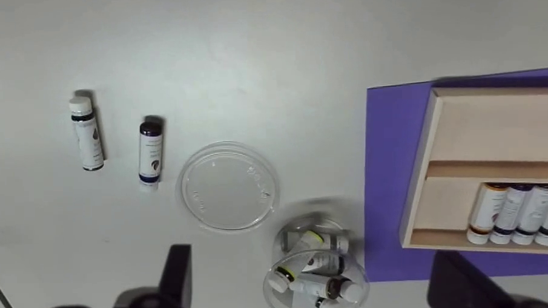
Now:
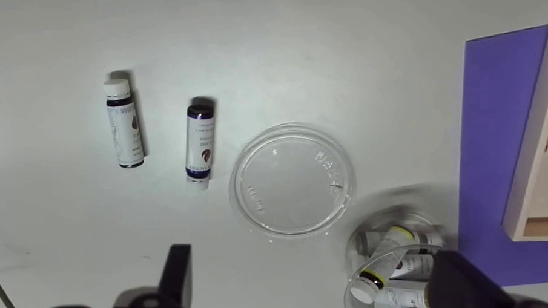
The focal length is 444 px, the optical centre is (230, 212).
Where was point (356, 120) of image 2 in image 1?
[280, 143]
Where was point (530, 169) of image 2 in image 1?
[414, 192]
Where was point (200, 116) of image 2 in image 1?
[149, 133]
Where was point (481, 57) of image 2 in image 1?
[379, 102]
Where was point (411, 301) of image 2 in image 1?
[316, 291]
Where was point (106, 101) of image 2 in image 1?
[71, 116]
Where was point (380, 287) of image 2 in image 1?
[291, 279]
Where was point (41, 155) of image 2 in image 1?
[15, 154]
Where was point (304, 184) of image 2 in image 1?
[239, 191]
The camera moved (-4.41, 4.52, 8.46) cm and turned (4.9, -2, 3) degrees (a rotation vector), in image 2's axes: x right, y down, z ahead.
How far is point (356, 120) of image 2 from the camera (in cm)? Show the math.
Same point in image 1: (280, 143)
Lens distortion: small
With the camera's turn undone = (280, 143) rotated by (-4.9, 2, -3) degrees = (293, 178)
Shift in x = 293 − 356 = -63 px
Pixels from centre = 293 − 230 = 63 px
Depth = (focal length × move right − pixels from centre × move ahead) / shift = (444 × (-4.41) − 63 × 8.46) / (-63) = (-1958.04 − 532.98) / (-63) = -2491.02 / (-63) = 39.5 cm
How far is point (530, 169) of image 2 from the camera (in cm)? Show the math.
Same point in image 1: (414, 192)
Lens distortion: small
With the camera's turn undone = (414, 192) rotated by (-4.9, 2, -3) degrees = (432, 220)
Shift in x = 432 − 530 = -98 px
Pixels from centre = 432 − 230 = 202 px
Depth = (focal length × move right − pixels from centre × move ahead) / shift = (444 × (-4.41) − 202 × 8.46) / (-98) = (-1958.04 − 1708.92) / (-98) = -3666.96 / (-98) = 37.4 cm
